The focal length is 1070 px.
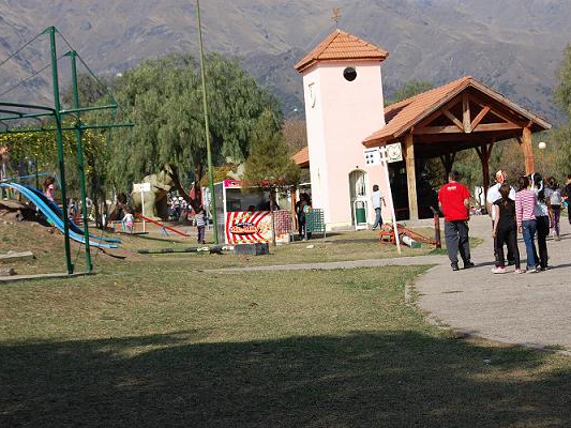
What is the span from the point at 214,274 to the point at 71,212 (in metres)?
36.1

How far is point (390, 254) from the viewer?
2726 centimetres

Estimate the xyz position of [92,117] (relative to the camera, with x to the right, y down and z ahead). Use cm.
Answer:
(-1195, -601, 6603)

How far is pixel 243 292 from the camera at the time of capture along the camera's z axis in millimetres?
17420

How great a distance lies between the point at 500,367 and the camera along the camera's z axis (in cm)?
886

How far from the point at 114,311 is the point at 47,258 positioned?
959 cm

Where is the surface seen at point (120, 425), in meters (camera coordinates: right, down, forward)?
(-1.12, 1.44, 7.23)

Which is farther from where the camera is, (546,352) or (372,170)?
(372,170)

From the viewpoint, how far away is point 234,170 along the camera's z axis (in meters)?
59.6

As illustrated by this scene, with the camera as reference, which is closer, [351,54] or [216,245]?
[216,245]

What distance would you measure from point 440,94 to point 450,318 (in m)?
29.2

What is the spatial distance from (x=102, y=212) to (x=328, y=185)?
69.2 ft

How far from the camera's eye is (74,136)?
5094cm

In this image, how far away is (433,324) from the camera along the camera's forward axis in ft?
39.6

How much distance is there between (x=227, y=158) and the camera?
187ft

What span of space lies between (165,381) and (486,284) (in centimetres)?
856

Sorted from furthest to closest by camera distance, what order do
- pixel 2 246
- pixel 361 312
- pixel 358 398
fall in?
1. pixel 2 246
2. pixel 361 312
3. pixel 358 398

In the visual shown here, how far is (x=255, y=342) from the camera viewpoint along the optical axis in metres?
11.1

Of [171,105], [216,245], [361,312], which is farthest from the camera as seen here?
[171,105]

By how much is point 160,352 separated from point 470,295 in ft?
18.7

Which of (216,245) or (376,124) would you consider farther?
(376,124)

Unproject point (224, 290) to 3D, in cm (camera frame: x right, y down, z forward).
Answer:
(-101, 127, 1767)

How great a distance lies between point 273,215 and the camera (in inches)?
1426
